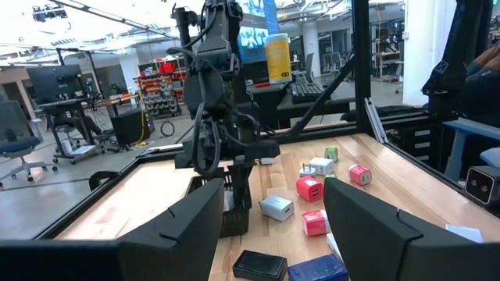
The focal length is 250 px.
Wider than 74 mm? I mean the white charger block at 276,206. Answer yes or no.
no
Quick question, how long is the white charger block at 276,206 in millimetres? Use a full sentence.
The longest side of the white charger block at 276,206 is approximately 57 mm.
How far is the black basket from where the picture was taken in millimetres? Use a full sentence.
Looking through the camera, the black basket is about 391 mm away.
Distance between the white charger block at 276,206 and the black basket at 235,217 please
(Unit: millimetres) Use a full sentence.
The direct distance between the white charger block at 276,206 and the black basket at 235,217 works out to 74 mm.
